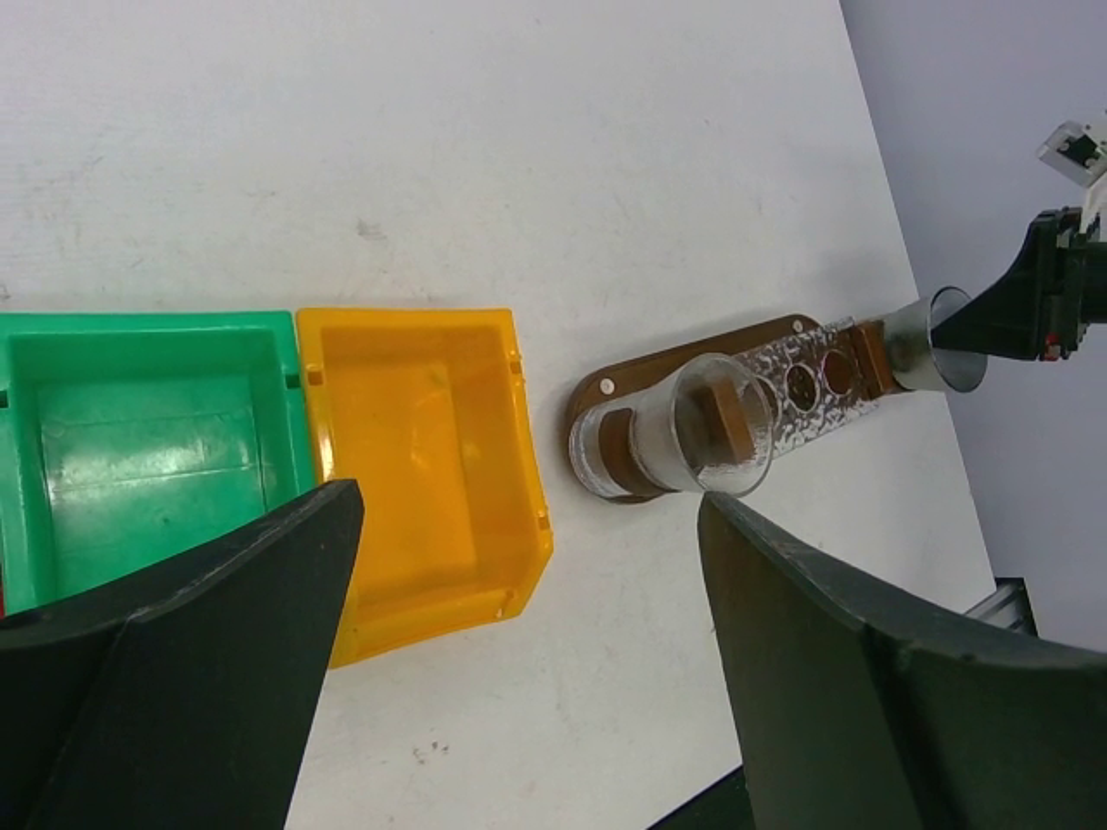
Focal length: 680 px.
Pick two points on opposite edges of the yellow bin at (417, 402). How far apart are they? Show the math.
Real size: about 17.7 cm
Edge pixels: (412, 311), (444, 631)
Size in the image = sqrt((444 - 412)^2 + (631 - 311)^2) = 322 px
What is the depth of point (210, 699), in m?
0.087
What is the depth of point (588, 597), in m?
0.477
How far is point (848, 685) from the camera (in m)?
0.073
